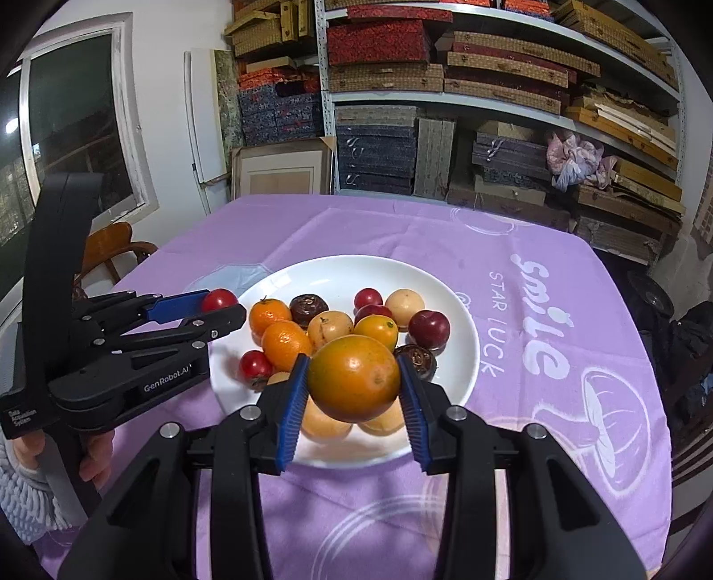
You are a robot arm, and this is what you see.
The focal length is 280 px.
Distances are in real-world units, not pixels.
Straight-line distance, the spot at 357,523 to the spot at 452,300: 23.0 cm.
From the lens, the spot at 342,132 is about 117.9 cm away.
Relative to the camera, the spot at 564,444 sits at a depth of 16.5 cm.
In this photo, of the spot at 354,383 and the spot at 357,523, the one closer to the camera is the spot at 354,383.
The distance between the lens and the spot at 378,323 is 21.8 cm.
